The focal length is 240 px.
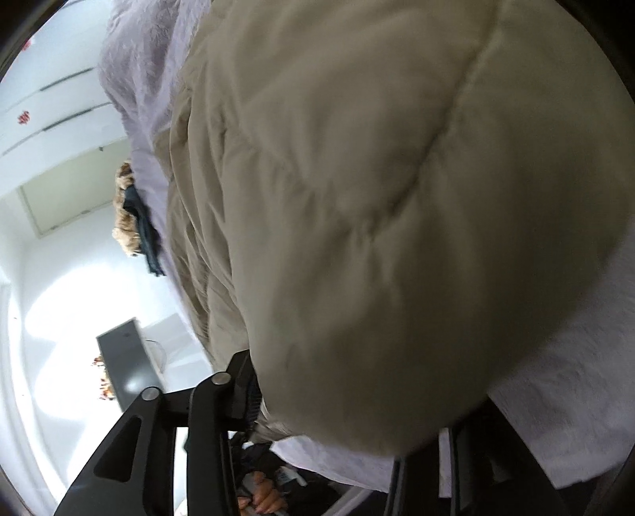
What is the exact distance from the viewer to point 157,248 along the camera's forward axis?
905 millimetres

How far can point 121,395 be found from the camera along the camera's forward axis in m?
1.17

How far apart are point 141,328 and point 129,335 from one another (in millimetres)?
117

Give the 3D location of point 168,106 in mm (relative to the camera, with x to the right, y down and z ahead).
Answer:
(-290, -328, 342)

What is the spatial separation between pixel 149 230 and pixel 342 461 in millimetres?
997

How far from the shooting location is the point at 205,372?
5.041ft

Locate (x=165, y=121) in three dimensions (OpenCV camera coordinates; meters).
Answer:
(-0.302, -0.303, 0.362)

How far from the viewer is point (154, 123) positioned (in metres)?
0.40

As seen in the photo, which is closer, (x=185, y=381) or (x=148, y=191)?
(x=148, y=191)

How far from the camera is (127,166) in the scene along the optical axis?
2.893 ft

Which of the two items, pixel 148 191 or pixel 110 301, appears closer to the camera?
pixel 148 191

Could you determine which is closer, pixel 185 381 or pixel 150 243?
pixel 150 243

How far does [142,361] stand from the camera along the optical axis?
1359mm

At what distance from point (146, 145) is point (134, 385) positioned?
1.59 m

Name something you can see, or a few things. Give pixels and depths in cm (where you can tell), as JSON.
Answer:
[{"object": "dark screen", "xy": [127, 365], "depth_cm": 129.2}, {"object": "fur-trimmed dark garment", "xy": [135, 222]}, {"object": "jacket", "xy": [397, 198]}]

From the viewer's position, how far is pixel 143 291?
1.67 metres

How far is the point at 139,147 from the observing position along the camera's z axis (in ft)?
1.99

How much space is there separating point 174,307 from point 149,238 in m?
1.09
